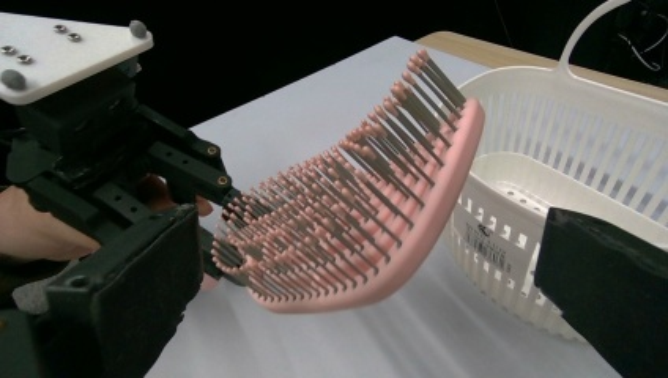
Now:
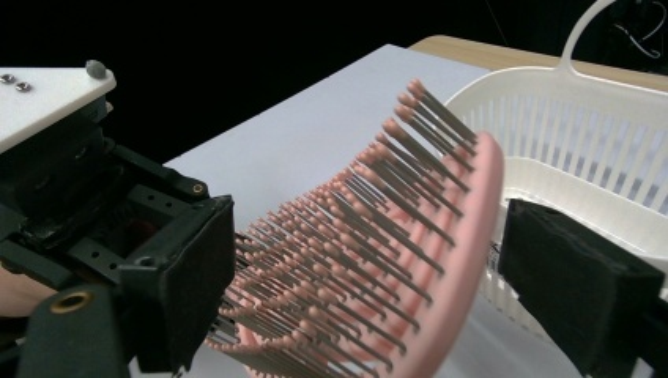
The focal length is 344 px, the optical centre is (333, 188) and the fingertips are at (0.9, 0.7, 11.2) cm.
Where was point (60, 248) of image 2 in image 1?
[86, 189]
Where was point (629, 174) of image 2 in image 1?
[624, 180]
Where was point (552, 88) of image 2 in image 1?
[549, 89]
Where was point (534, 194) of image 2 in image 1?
[525, 189]
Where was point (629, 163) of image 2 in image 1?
[614, 165]
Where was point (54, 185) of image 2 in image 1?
[87, 131]
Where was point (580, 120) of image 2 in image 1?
[572, 121]
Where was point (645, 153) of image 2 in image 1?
[628, 156]
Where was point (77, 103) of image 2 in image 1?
[120, 56]
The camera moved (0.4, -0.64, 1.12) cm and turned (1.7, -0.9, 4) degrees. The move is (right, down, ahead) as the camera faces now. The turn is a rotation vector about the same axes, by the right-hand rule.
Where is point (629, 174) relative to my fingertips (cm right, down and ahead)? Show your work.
Match in image 1: (624, 180)
Lens distortion: small, but the point shifts too little to triangulate reliably
Estimated depth: about 20.1 cm
Right of the camera: about 17.5 cm
Down from the camera: about -0.9 cm
From the fingertips = (right, down, depth) - fingertips = (17.5, -0.9, 20.1) - (0.9, 0.7, 11.2) = (16.6, -1.6, 8.9) cm
Is that point where the fingertips would close? no
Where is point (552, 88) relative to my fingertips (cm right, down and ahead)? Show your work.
Match in image 1: (549, 89)
Lens distortion: small
Without the rotation = (549, 89) rotated by (-1.7, 0.9, -4) degrees = (548, 84)
Parallax in x = 548 - 552 = -4 px, too small to triangulate
Estimated depth: about 21.0 cm
Right of the camera: about 13.5 cm
Down from the camera: about -6.2 cm
From the fingertips = (right, down, depth) - fingertips = (13.5, -6.2, 21.0) - (0.9, 0.7, 11.2) = (12.6, -6.9, 9.8) cm
Is that point where the fingertips would close? no
